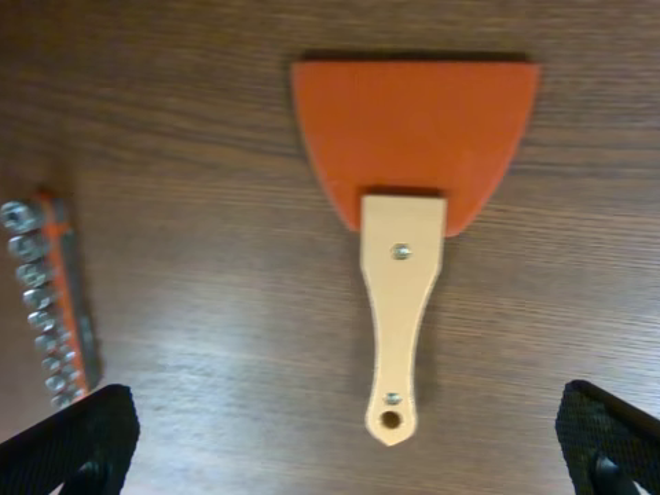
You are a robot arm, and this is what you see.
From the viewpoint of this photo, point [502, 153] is 18cm away.
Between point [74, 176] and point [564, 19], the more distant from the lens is point [74, 176].
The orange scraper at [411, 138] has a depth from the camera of 18cm.
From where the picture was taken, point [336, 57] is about 19cm away.
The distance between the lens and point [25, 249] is 23cm.
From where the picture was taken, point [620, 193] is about 18cm away.
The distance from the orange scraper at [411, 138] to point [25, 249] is 19cm.
